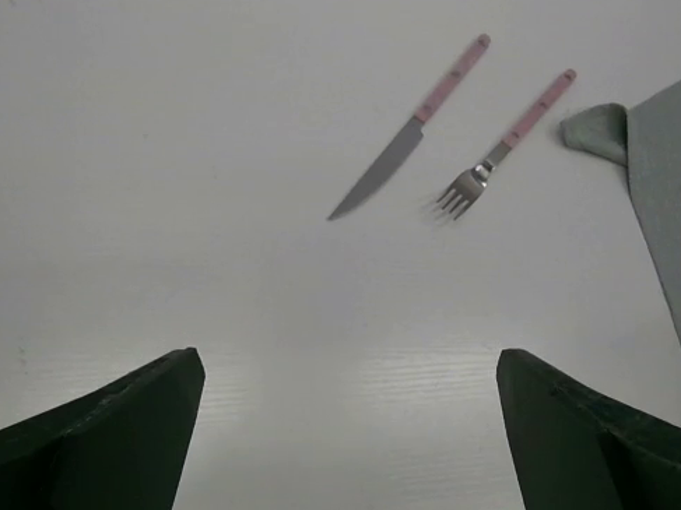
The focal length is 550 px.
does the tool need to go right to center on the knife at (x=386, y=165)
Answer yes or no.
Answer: Yes
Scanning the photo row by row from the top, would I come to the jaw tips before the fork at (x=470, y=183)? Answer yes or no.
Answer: No
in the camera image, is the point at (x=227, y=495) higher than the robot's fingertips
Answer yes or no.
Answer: No
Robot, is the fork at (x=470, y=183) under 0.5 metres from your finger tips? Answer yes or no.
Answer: Yes
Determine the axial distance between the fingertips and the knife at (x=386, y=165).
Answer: 0.286 metres
